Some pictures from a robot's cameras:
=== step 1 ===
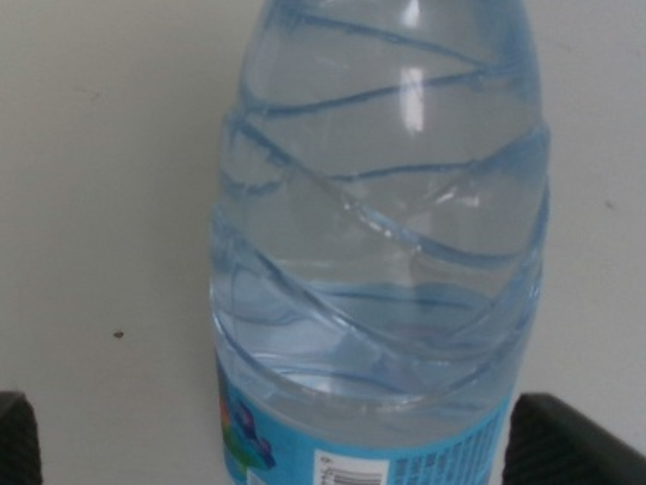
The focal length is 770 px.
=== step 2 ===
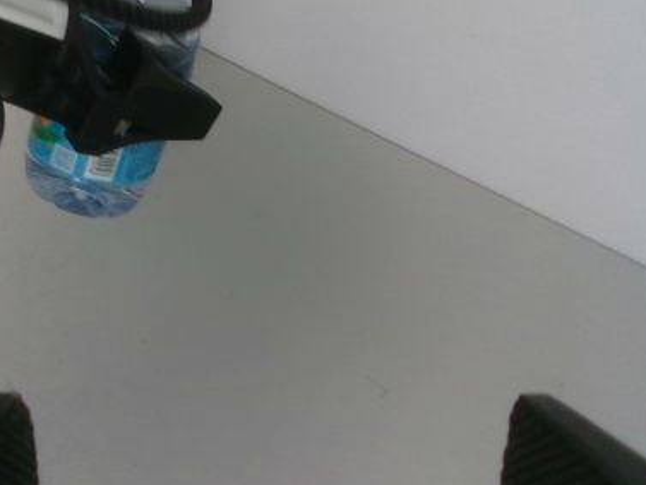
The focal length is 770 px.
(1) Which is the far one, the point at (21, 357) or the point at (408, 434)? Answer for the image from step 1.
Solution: the point at (21, 357)
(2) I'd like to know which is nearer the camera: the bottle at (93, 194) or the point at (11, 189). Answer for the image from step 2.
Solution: the bottle at (93, 194)
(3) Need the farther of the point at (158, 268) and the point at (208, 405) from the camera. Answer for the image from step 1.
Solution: the point at (158, 268)
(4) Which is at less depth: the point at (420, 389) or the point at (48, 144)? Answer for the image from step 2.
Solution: the point at (48, 144)
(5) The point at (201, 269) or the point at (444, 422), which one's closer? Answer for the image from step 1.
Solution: the point at (444, 422)
